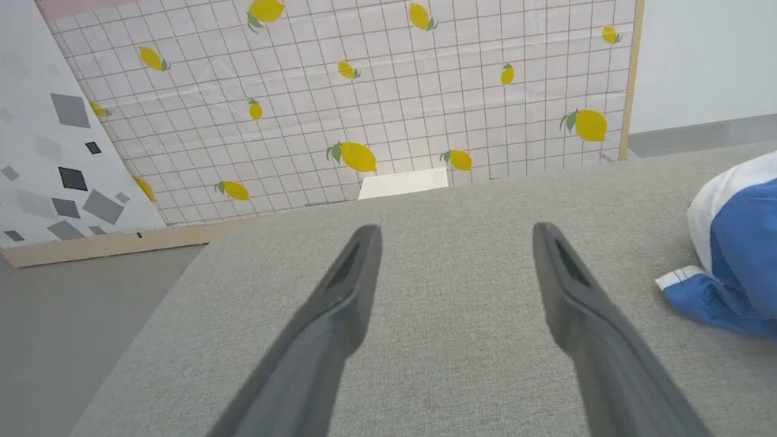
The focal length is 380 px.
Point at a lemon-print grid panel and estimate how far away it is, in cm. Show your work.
Pixel: (378, 97)
Edges: (101, 121), (632, 39)
Apparent span = sqrt((632 - 101)^2 + (121 - 39)^2) = 537 px
Physical span: about 120.6 cm
Depth = focal length * physical span / apparent span = 380 * 120.6 / 537 = 85.3 cm
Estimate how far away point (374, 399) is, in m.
0.246
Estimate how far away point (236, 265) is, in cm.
40.0
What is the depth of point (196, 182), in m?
0.949
